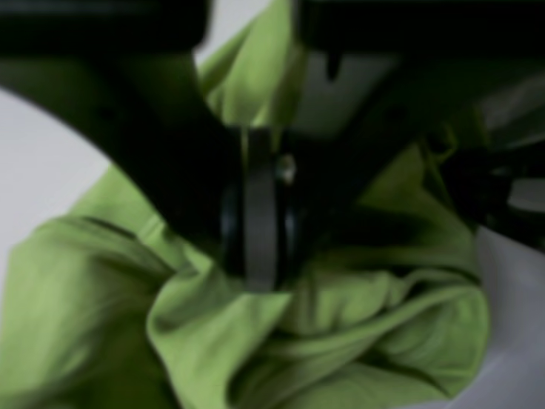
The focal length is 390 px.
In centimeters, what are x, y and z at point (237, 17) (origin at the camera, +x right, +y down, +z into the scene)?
(-1.6, -8.3, 18.3)

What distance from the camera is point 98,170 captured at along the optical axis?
0.609ft

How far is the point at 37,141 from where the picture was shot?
0.177 meters

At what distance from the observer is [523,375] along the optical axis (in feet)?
1.139

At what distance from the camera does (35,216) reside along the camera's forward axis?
0.613 feet

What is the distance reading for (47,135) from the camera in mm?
178

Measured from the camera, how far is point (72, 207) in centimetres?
18.3

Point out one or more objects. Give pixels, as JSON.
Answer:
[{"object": "cloth", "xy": [221, 330]}]

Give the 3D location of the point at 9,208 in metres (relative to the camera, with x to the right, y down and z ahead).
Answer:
(-0.123, 0.002, 0.182)

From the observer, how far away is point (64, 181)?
185 mm

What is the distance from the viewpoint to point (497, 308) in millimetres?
308
